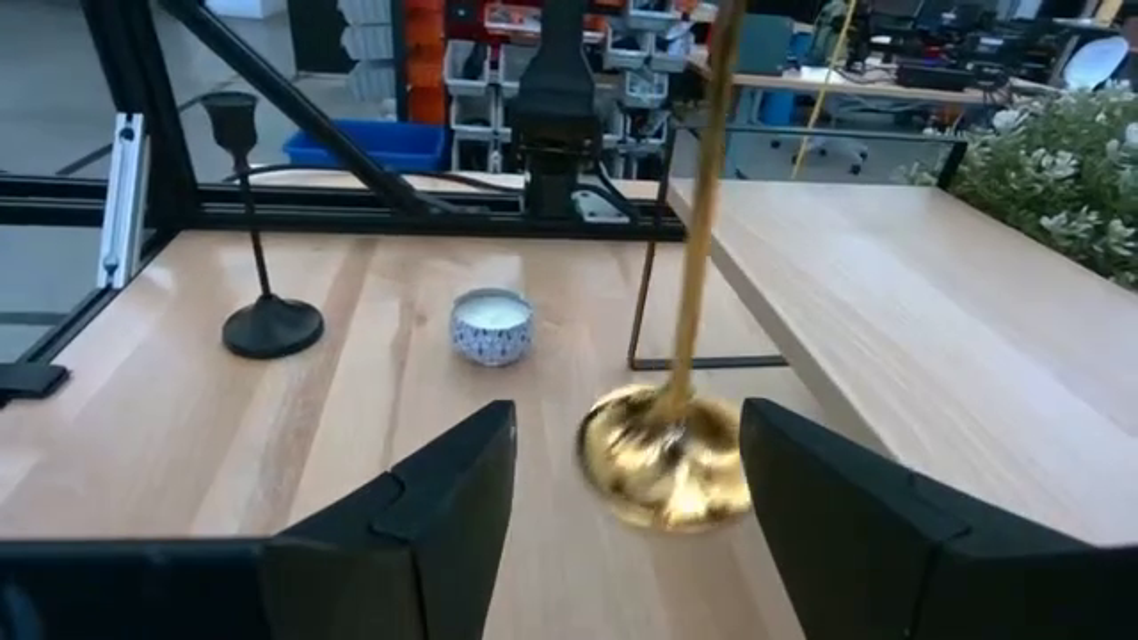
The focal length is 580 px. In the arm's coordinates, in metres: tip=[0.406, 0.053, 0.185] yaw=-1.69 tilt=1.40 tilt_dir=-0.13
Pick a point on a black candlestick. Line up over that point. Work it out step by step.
Black candlestick: pixel (274, 328)
Where the gripper would land: below the picture
Error right in the picture ≈ -0.217 m
Error up in the picture ≈ 0.271 m
Picture right, in the arm's axes = (cos(yaw), sin(yaw)) = (cos(-1.69), sin(-1.69)) = (-0.119, -0.993)
Picture up, in the arm's axes = (-sin(yaw), cos(yaw)) = (0.993, -0.119)
Move = error right × picture right + error up × picture up = -0.217 × (-0.119, -0.993) + 0.271 × (0.993, -0.119) = (0.295, 0.183) m
New position = tip + move = (0.406, 0.053) + (0.295, 0.183) = (0.701, 0.236) m
Length of the move = √(0.295² + 0.183²) = 0.347 m
Lined up before the move (within 0.02 m)? 0.347 ≥ 0.02, so no
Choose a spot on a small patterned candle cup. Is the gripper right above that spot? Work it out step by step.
Small patterned candle cup: pixel (491, 313)
Where the gripper would land: below the picture
Error right in the picture ≈ -0.059 m
Error up in the picture ≈ 0.277 m
Picture right, in the arm's axes = (cos(yaw), sin(yaw)) = (cos(-1.69), sin(-1.69)) = (-0.119, -0.993)
Picture up, in the arm's axes = (-sin(yaw), cos(yaw)) = (0.993, -0.119)
Move = error right × picture right + error up × picture up = -0.059 × (-0.119, -0.993) + 0.277 × (0.993, -0.119) = (0.282, 0.026) m
New position = tip + move = (0.406, 0.053) + (0.282, 0.026) = (0.688, 0.079) m
Length of the move = √(0.282² + 0.026²) = 0.283 m
Lined up (within 0.02 m)? 0.283 ≥ 0.02, so no
